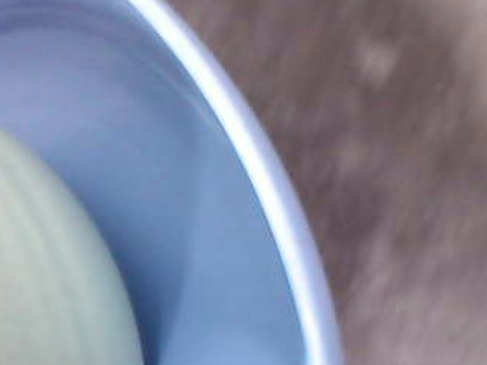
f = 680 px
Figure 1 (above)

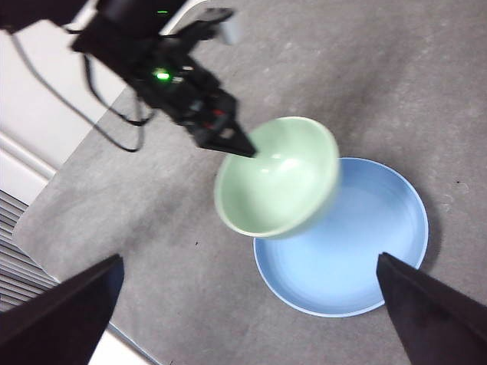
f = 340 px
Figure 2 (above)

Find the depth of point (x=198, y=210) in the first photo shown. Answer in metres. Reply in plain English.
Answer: 0.139 m from the camera.
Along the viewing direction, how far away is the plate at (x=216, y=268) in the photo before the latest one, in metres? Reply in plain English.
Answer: I'd say 0.137 m.
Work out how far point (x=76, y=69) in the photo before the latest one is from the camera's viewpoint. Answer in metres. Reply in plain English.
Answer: Somewhere near 0.154 m.
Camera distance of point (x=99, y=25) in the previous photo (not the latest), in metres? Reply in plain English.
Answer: Maybe 0.143 m.
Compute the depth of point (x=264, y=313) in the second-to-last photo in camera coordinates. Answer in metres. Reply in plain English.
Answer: Somewhere near 0.129 m.
